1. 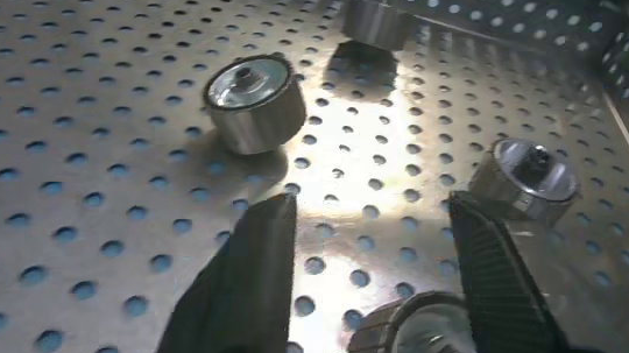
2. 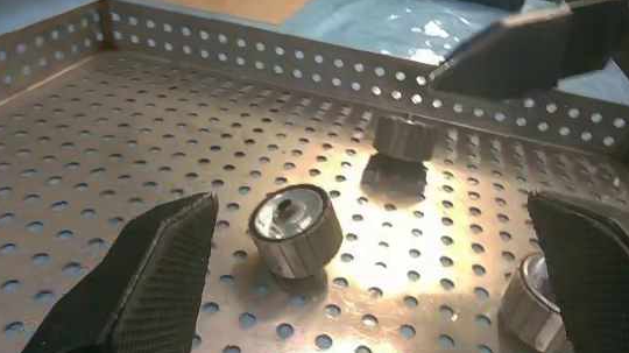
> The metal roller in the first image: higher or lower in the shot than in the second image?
higher
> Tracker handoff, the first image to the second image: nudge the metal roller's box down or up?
down
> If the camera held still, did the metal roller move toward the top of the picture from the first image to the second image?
no
